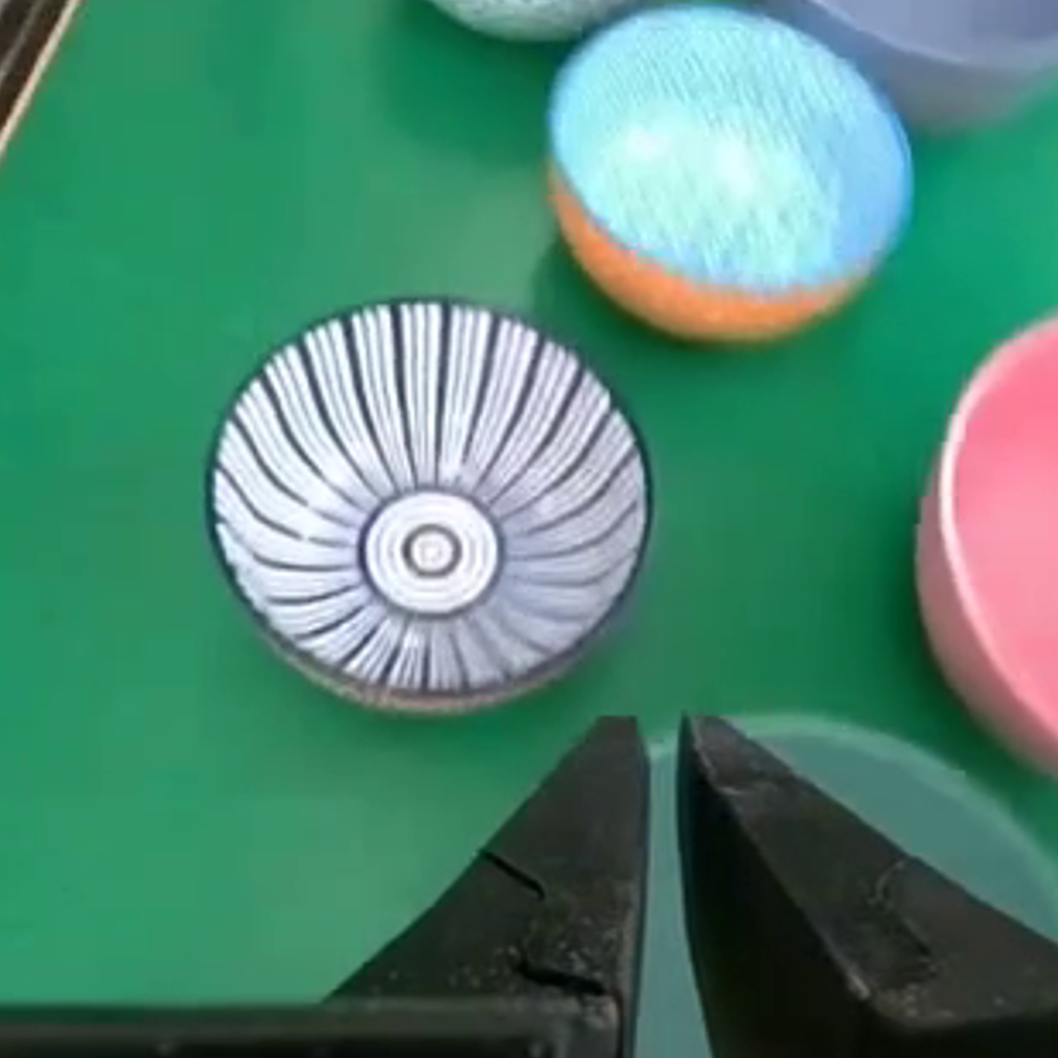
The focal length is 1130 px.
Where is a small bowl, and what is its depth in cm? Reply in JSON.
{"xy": [426, 457], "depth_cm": 34.3}
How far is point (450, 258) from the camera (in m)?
0.391
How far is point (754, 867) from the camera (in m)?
0.079
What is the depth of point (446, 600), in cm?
32.2
